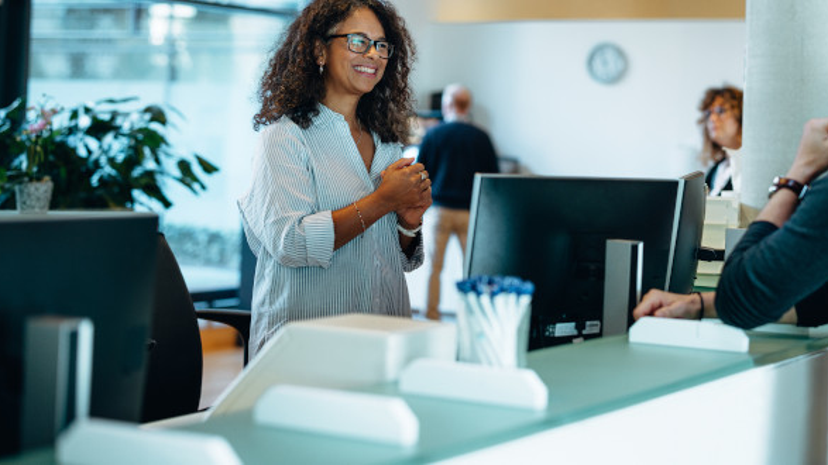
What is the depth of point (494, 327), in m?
1.670
